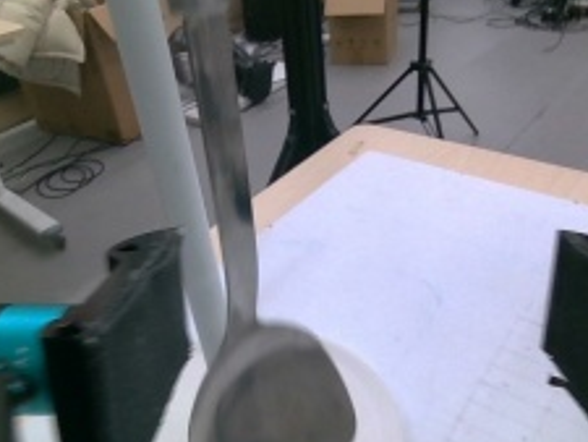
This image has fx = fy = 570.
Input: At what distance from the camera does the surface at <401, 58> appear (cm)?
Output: about 289.5 centimetres
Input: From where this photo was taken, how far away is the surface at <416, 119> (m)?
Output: about 1.934 metres
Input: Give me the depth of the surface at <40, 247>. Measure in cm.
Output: about 174.5 centimetres
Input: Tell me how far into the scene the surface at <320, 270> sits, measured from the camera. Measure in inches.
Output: about 20.8 inches
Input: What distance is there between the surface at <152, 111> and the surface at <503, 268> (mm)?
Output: about 384 millimetres
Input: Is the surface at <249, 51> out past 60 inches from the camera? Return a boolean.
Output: true
